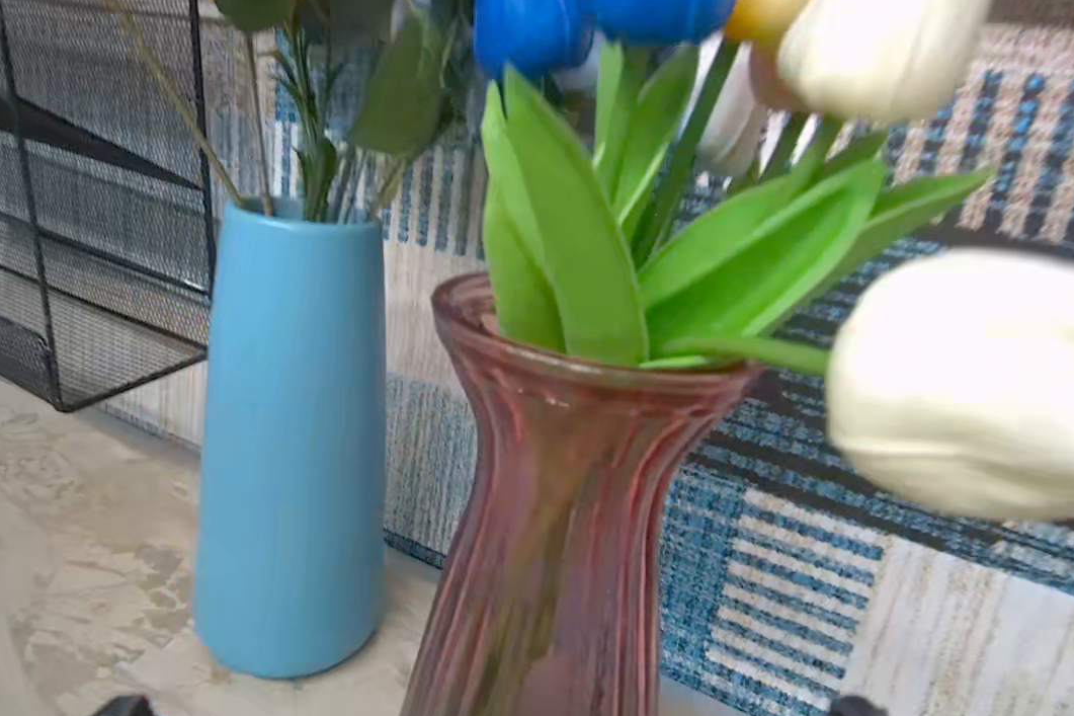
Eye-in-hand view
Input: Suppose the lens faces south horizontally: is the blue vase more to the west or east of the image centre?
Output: east
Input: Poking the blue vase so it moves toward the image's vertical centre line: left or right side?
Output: left
